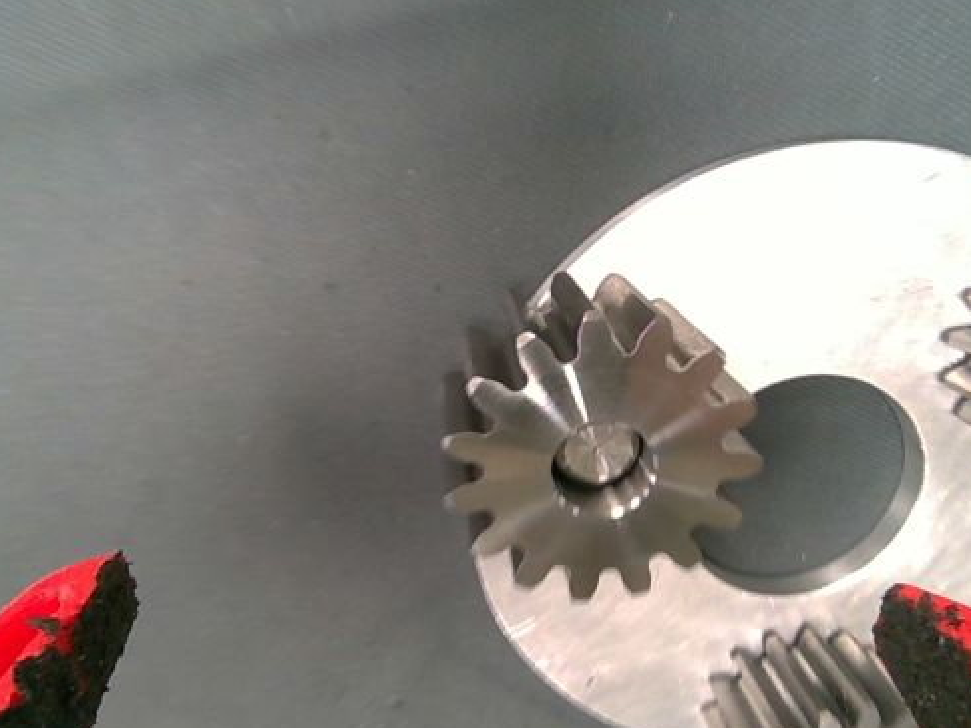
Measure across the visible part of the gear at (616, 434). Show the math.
True span: about 4.8 cm
Edges: (518, 551), (701, 334)
Apparent span = sqrt((701 - 518)^2 + (551 - 334)^2) = 284 px
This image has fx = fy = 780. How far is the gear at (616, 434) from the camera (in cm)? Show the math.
Depth = focal length * true span / apparent span = 780 * 4.8 / 284 = 13.2 cm
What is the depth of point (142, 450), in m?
0.17
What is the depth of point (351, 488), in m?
0.17
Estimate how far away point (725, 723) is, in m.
0.18
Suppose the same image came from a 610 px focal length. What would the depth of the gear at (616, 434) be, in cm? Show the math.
Depth = focal length * true span / apparent span = 610 * 4.8 / 284 = 10.3 cm
